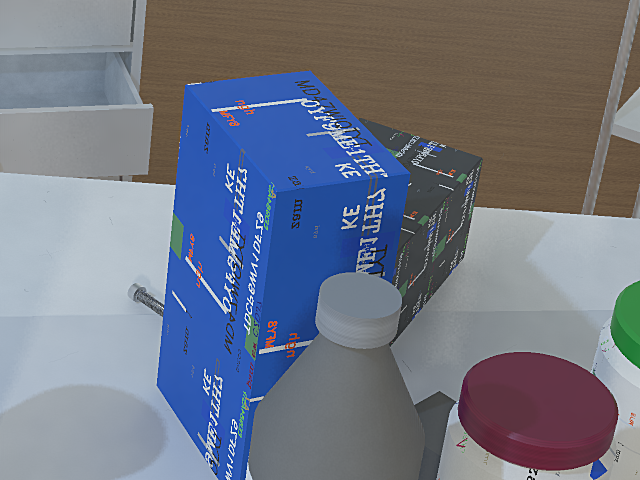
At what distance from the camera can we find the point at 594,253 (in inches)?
43.67

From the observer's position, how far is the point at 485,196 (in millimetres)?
2973

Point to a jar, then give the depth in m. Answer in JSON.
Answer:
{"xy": [530, 422], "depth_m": 0.744}

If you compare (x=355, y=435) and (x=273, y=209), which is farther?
(x=273, y=209)

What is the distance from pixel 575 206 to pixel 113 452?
2155 mm

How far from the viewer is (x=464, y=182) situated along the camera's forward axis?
40.48 inches

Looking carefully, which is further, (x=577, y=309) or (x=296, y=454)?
(x=577, y=309)

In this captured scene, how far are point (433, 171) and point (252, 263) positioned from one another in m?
0.238

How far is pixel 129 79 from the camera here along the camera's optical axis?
2668mm

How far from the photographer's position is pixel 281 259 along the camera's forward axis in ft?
2.627

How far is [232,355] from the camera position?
84.7 centimetres

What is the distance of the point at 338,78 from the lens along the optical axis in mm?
3268

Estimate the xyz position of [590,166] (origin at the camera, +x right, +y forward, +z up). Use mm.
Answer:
(450, 3104, 122)

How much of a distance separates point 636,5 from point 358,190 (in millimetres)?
1193

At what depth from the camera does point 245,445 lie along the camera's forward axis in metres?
0.850

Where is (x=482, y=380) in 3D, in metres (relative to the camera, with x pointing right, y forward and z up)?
(0.067, 0.765, -0.058)

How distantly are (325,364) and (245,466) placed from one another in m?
0.196

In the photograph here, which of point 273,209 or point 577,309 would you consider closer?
point 273,209
